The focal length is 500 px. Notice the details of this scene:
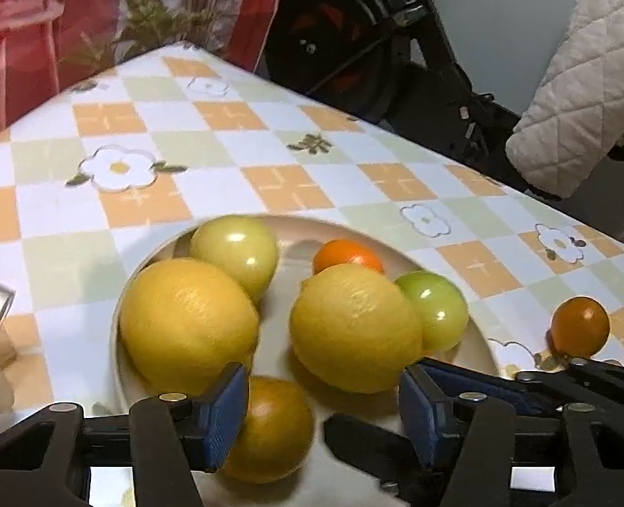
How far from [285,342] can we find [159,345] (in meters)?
0.086

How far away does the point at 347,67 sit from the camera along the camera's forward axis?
1.248 metres

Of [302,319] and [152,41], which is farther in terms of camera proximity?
[152,41]

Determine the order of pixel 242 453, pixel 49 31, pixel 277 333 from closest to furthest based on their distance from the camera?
1. pixel 242 453
2. pixel 277 333
3. pixel 49 31

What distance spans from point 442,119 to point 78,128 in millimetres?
945

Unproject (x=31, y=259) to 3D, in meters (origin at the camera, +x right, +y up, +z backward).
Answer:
(-0.156, -0.003, -0.248)

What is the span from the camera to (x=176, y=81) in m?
0.460

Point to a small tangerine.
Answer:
(348, 254)

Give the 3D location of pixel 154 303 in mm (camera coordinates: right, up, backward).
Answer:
(-62, -19, -190)

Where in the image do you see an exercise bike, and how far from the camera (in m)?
(387,25), 1.104 m

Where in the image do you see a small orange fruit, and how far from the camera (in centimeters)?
[581,327], 30.0 centimeters

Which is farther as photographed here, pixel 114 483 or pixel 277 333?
pixel 277 333

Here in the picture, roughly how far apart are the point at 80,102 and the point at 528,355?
40.3cm

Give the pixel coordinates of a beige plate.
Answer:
[313, 228]

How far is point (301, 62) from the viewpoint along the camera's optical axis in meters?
1.324

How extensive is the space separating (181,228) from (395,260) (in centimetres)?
13.3

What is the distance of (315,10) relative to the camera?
4.066 feet

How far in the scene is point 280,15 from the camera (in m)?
1.323

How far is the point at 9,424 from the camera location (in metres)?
0.179

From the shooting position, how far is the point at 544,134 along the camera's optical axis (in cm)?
79.4

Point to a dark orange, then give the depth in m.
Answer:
(274, 434), 0.166 m

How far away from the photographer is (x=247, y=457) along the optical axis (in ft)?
0.541
